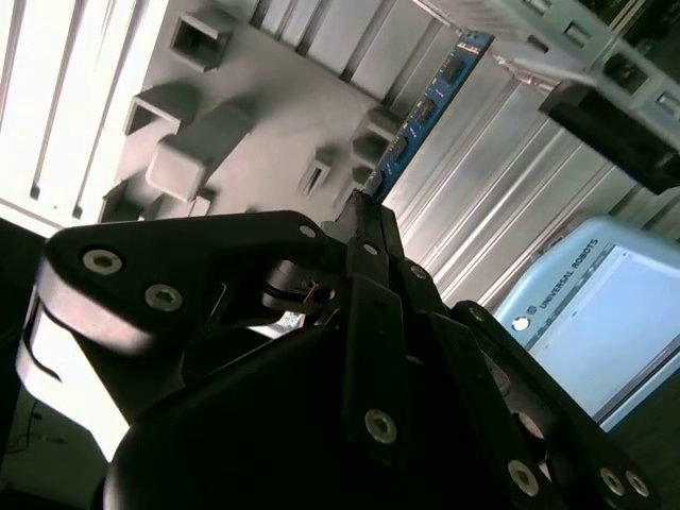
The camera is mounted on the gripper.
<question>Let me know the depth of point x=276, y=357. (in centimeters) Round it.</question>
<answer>8 centimetres.</answer>
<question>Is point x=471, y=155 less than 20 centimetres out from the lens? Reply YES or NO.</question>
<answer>NO.</answer>
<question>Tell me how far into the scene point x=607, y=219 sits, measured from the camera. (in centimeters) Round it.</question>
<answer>35 centimetres.</answer>
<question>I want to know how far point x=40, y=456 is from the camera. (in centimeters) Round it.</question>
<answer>174 centimetres.</answer>
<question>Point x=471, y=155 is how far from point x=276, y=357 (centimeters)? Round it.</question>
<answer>33 centimetres.</answer>
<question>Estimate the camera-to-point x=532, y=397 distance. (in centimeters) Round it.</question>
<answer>10 centimetres.</answer>
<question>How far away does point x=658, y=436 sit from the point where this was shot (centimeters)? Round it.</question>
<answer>190 centimetres.</answer>
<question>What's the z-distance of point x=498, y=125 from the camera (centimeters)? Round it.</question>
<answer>35 centimetres.</answer>
